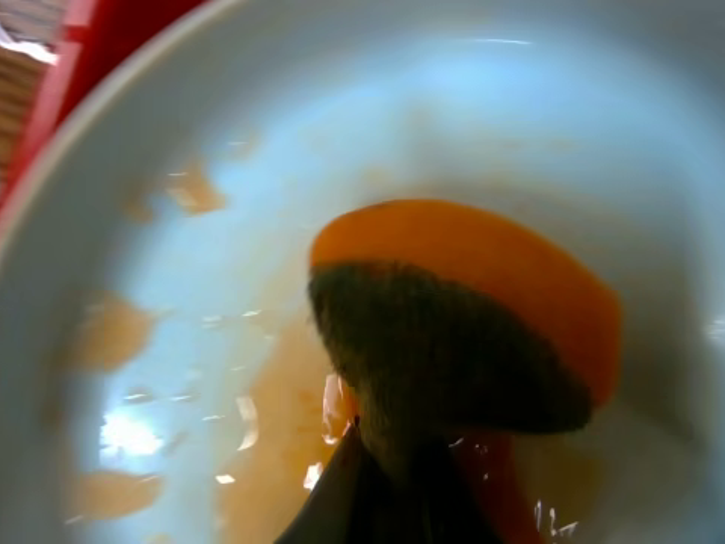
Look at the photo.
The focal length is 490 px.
### How far would I have to move to get from the point at <515, 200> to the point at <456, 30> in a straight line, in m?
Straight line: 0.035 m.

### What's the straight distance from the point at <14, 404> over to the point at <479, 44>, in m?
Just about 0.116 m.

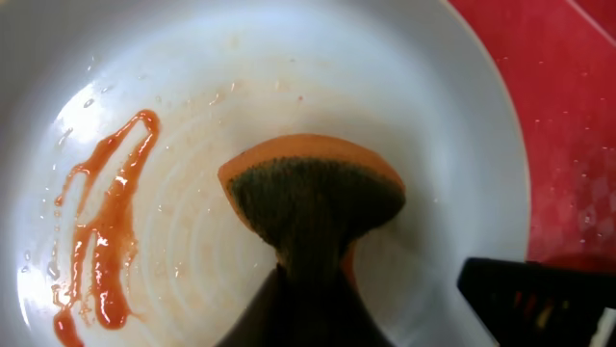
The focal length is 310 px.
### How far would I have to move to get from the point at <453, 76> to the point at <505, 114> in a straight line, in m?
Straight line: 0.033 m.

### What's the straight distance from the point at <84, 147> over to the point at <349, 75>, in m?
Just about 0.088 m.

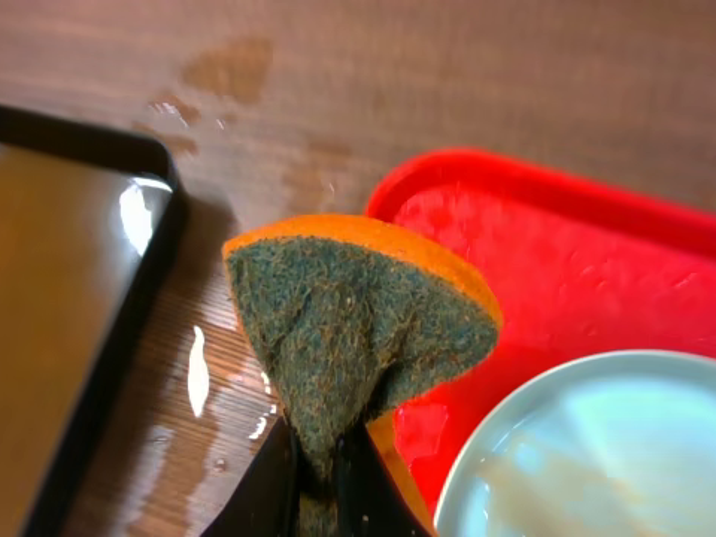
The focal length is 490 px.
### How far would I have to move to get from the point at <278, 38> to the point at <396, 291> in a straight line, in m?
Straight line: 0.280 m.

### What's the straight distance from the point at <421, 255> over to the point at <422, 39>, in m?
Just about 0.261 m.

